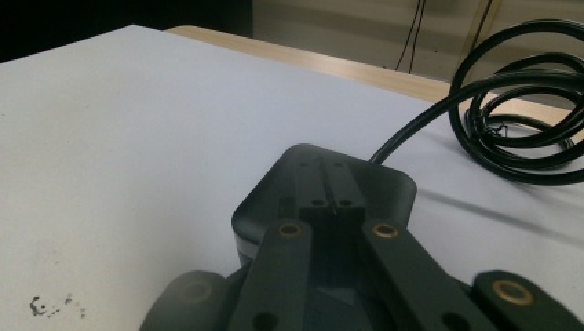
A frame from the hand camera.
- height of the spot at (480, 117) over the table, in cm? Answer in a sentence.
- Relative to the table, the height of the spot at (480, 117) is 1.6 centimeters.
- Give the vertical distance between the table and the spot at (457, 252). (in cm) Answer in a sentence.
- The spot at (457, 252) is 0.0 centimeters above the table.
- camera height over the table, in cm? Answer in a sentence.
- The camera is 14.4 centimeters above the table.
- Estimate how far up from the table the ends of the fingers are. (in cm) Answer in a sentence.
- The tool tip's height over the table is 6.4 centimeters.
